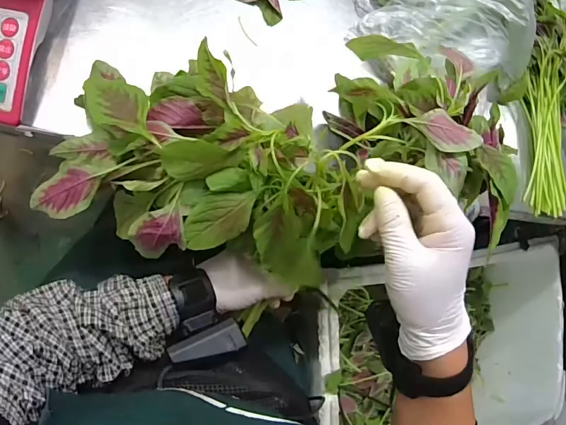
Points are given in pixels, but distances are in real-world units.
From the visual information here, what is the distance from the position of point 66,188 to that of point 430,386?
1.060ft

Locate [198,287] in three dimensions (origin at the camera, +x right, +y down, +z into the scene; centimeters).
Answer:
(-7.2, 6.7, 37.0)

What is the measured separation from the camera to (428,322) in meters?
0.27

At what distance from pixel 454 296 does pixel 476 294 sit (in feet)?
2.90

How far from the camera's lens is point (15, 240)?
1009 millimetres

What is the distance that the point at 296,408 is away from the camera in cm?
37.5

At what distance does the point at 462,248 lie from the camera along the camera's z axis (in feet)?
0.85

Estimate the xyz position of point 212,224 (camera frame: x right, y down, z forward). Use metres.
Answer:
(-0.050, 0.009, 0.307)

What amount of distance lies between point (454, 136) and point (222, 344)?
0.26 metres

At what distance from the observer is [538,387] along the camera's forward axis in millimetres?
860

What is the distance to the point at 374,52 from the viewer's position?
35.1 centimetres

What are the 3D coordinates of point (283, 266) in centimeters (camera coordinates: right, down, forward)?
(0.1, 4.2, 33.4)

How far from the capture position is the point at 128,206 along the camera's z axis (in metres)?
0.34

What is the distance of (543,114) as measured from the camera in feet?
1.86

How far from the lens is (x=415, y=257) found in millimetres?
260
